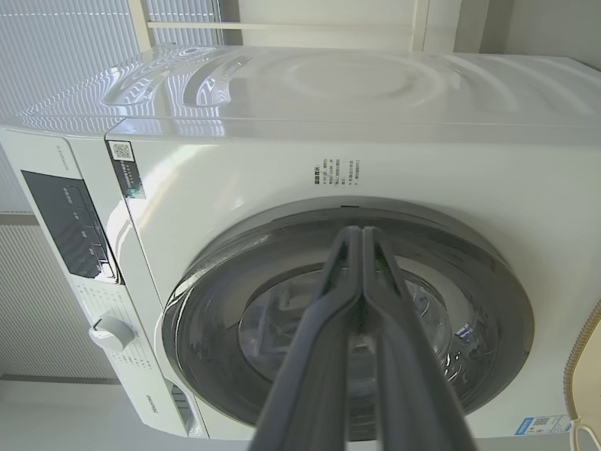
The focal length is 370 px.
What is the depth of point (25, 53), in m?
1.085
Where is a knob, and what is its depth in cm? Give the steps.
Pixel: (111, 335)
Edges: (97, 321), (124, 347)
Size in the image = √((124 - 97)² + (347 - 321)²) = 37 px
Actual size ≈ 5.0 cm
Distance from the camera = focal length × actual size / size in the image = 370 × 5.0 / 37 = 50.0 cm
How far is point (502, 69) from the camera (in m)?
0.600
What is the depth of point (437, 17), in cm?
107.3
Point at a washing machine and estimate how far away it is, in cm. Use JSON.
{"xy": [535, 180], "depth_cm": 38.1}
